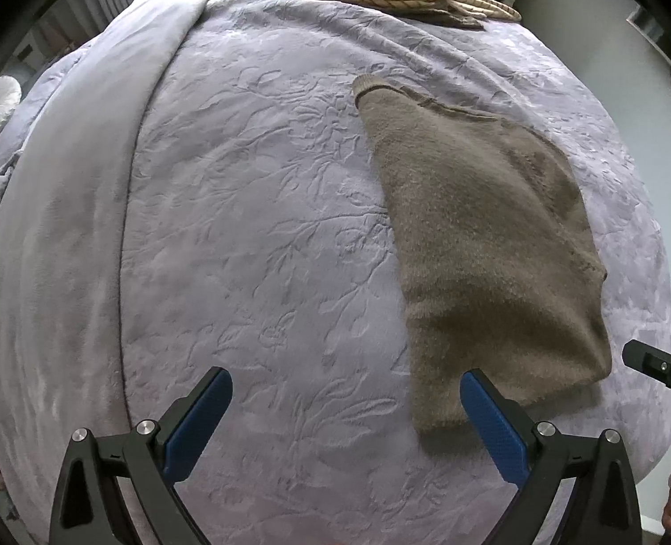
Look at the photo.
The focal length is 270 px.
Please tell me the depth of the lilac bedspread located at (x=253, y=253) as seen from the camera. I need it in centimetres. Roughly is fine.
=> That's 20 centimetres.
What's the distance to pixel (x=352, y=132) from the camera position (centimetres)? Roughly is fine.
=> Approximately 23 centimetres.
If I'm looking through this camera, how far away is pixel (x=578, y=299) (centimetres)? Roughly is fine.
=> It's 17 centimetres away.
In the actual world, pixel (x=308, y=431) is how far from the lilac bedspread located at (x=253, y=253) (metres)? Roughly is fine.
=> ~0.14 metres
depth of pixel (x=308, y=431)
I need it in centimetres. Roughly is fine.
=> 17 centimetres from the camera.
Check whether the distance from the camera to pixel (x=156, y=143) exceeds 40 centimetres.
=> No
